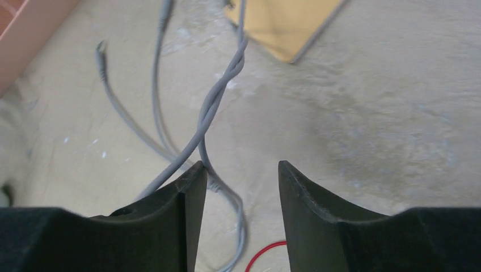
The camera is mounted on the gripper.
Tool tip moves 19 centimetres along its heading. Still short of the yellow spiral notebook @ [286, 22] afterwards? Reply YES or NO.
NO

For alignment with the yellow spiral notebook @ [286, 22], is a rightward move of the end effector required? Reply YES or NO.
YES

